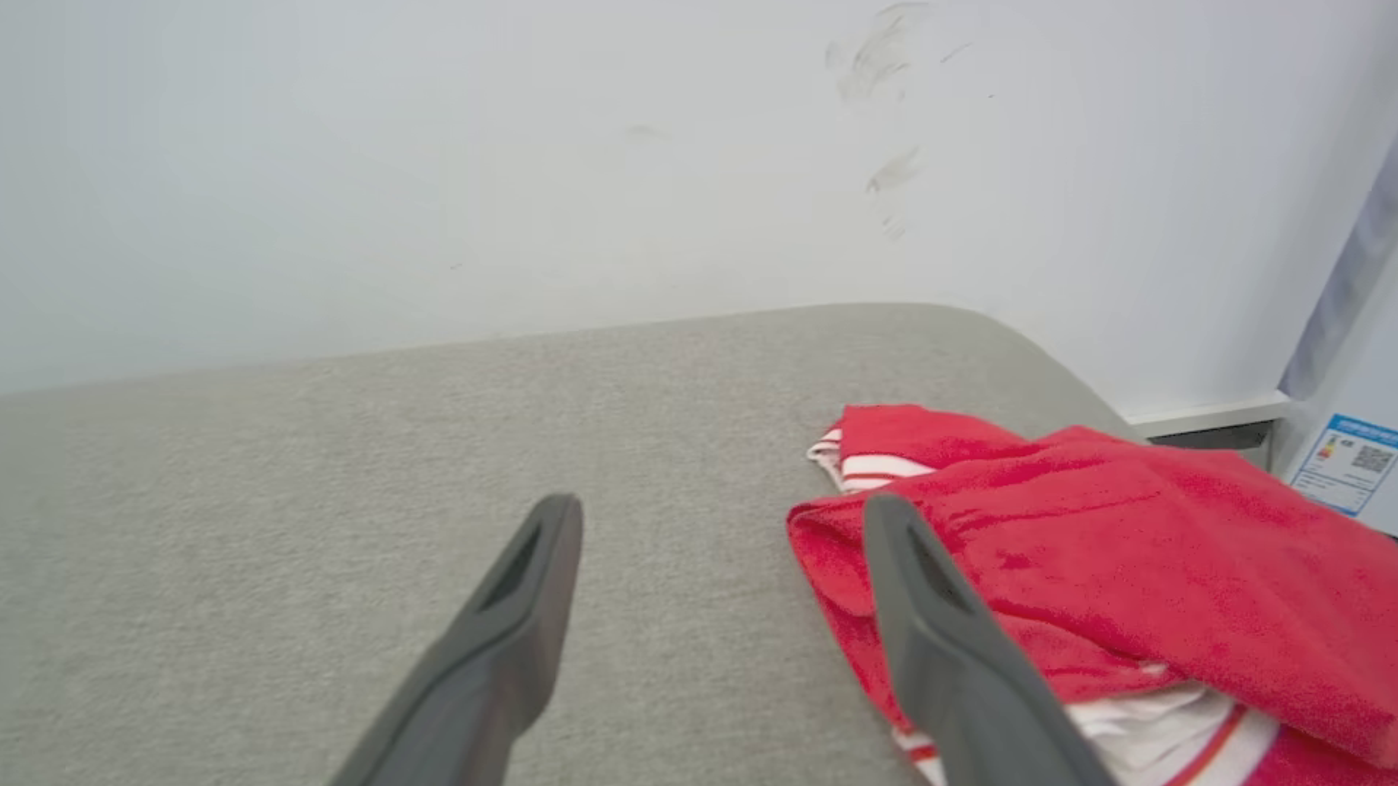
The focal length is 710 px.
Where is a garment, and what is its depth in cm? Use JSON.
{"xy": [1172, 584], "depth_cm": 20.1}
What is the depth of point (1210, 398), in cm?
79.2
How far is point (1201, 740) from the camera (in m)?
0.186
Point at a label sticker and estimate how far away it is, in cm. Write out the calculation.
Location: (1352, 462)
Endpoints: (1318, 438), (1383, 481)
Size in pixels = sqrt((1383 - 1318)^2 + (481 - 438)^2) = 78 px
Real size ≈ 7.8 cm
Distance from the camera = focal length * real size / size in pixels = 710 * 7.8 / 78 = 71.0 cm
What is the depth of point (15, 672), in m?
0.221
